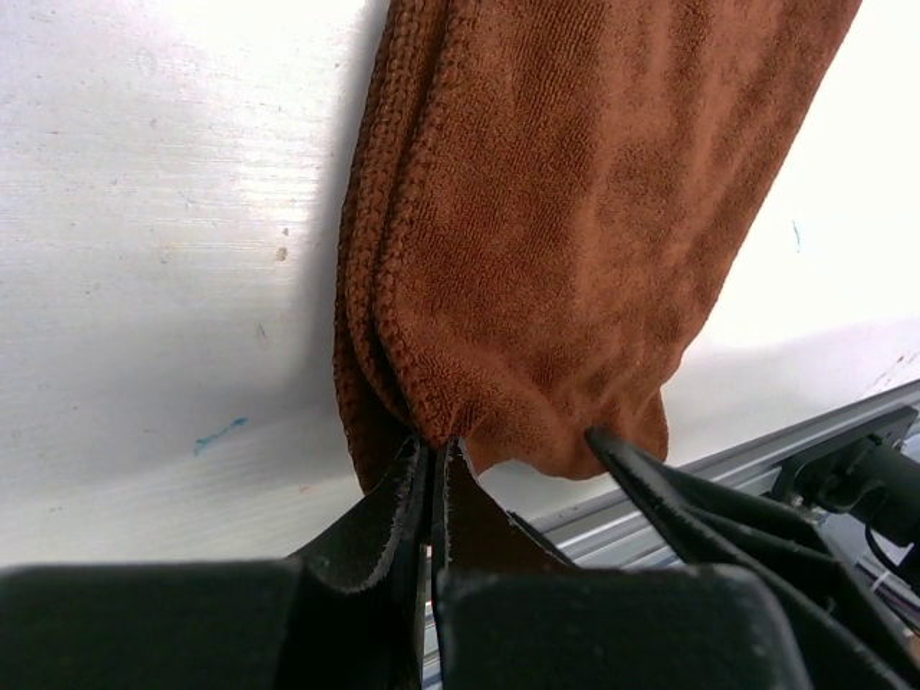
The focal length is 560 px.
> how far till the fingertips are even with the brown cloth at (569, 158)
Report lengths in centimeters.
Roughly 6.0 cm
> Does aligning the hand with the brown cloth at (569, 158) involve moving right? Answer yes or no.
Yes
